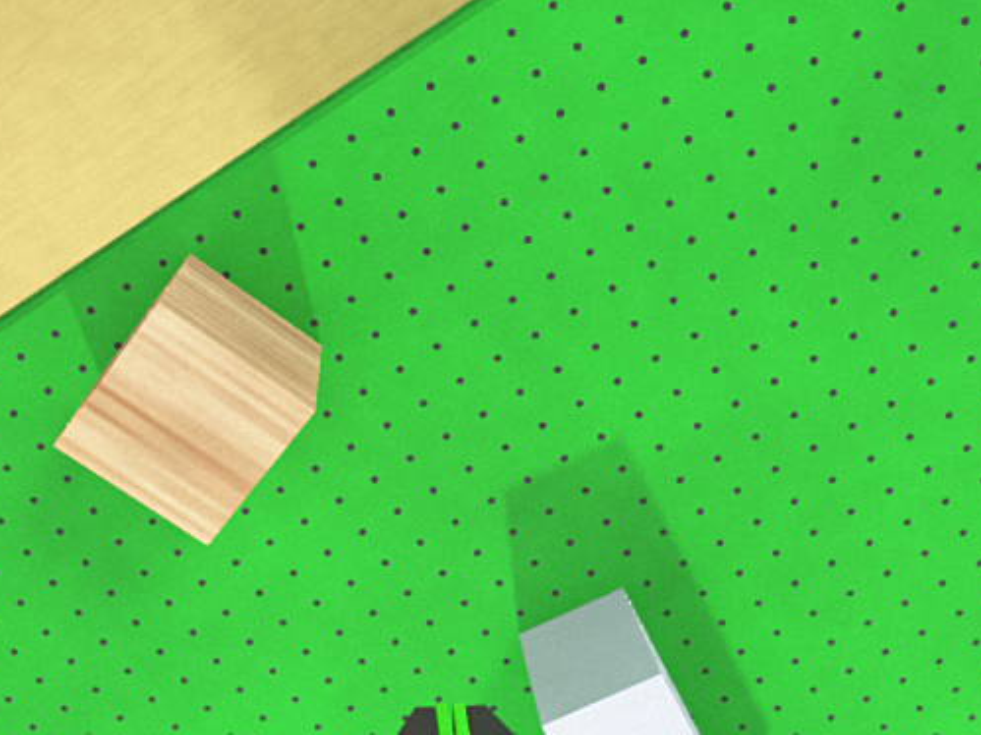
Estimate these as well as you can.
How far do the arm's fingertips sit from the cube at pixel (197, 401)? [centimeters] Just the number.
9.9
The gripper tips — how far from the spot at (763, 221)? [centimeters] Just the number.
16.3
Need to know: does aligning with the spot at (142, 260) require a leftward move of the jaws?
yes
Distance from the jaw tips to the spot at (462, 272) along the approach axis? [centimeters] Just the number.
12.7
Along the approach axis only, how far from the fingertips to the spot at (142, 260)? [centimeters] Just the number.
12.7
